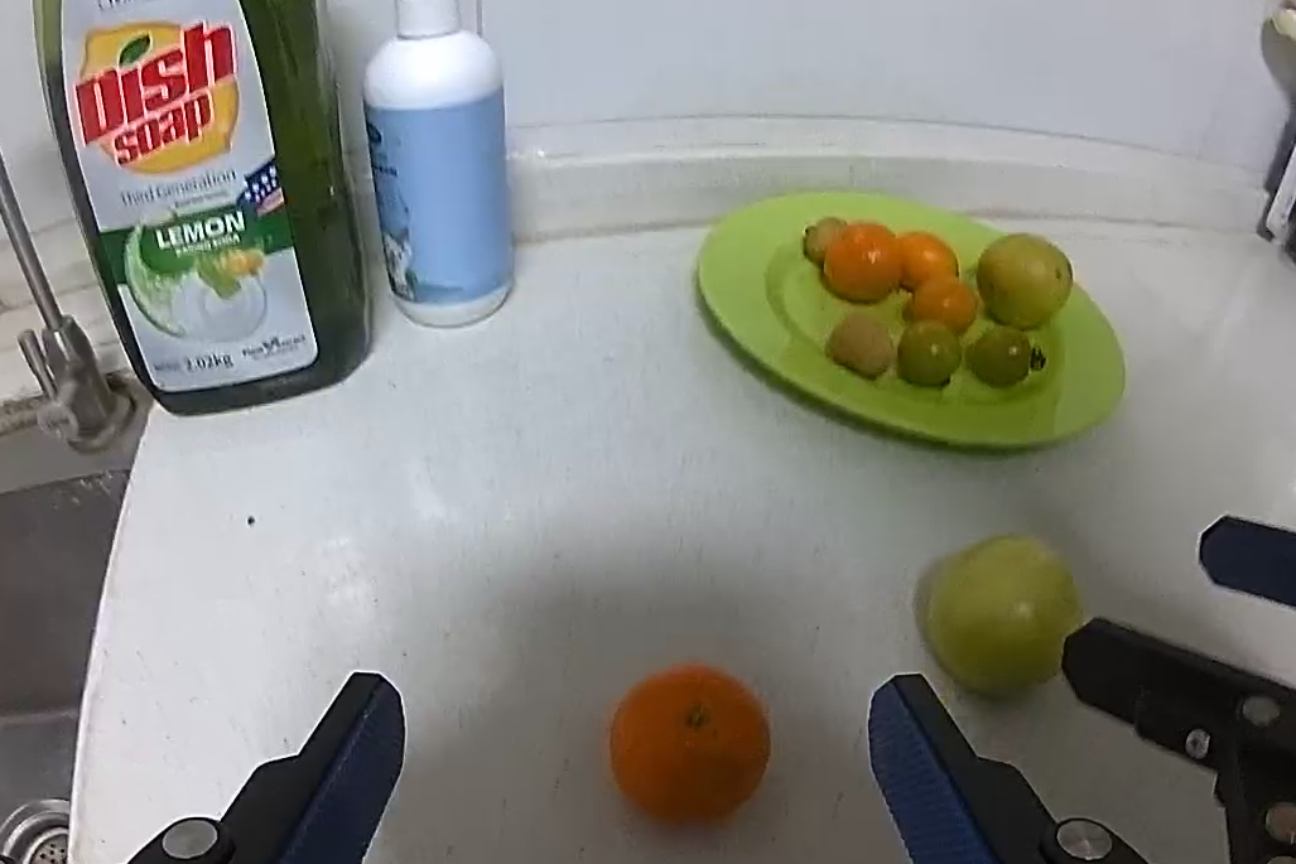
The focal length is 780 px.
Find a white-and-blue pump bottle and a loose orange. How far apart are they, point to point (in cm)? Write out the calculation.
White-and-blue pump bottle: at (444, 155), depth ≈ 28.8 cm
Loose orange: at (690, 742), depth ≈ 17.7 cm
Gap across the image ≈ 21.4 cm
Depth gap = 28.8 - 17.7 = 11.1 cm
Distance = √(gap across the image² + depth gap²) = √(21.4² + 11.1²) = 24.1 cm
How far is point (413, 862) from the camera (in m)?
0.183
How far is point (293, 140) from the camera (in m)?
0.240
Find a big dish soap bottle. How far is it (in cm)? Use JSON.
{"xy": [211, 130], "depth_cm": 21.9}
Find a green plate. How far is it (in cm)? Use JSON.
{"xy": [1063, 408], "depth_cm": 30.7}
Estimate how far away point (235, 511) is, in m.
0.267
